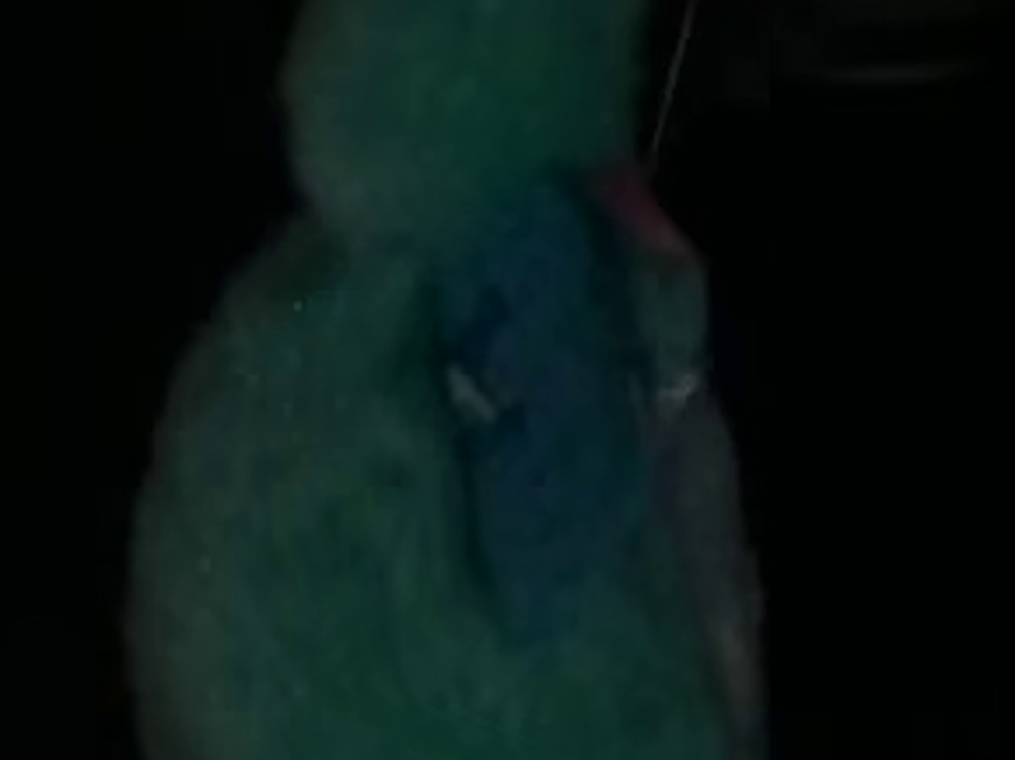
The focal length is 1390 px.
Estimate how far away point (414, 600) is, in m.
0.080
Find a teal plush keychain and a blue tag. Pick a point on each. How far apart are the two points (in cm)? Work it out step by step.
Teal plush keychain: pixel (442, 625), depth ~ 8.0 cm
Blue tag: pixel (544, 380), depth ~ 7.6 cm
Difference in the image plane ~ 1.5 cm
Depth difference = 8.0 - 7.6 = 0.4 cm
Straight-line distance = sqrt(difference in the image plane**2 + depth difference**2) = sqrt(1.5**2 + 0.4**2) = 1.6 cm
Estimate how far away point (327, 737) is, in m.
0.085
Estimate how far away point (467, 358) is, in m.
0.077
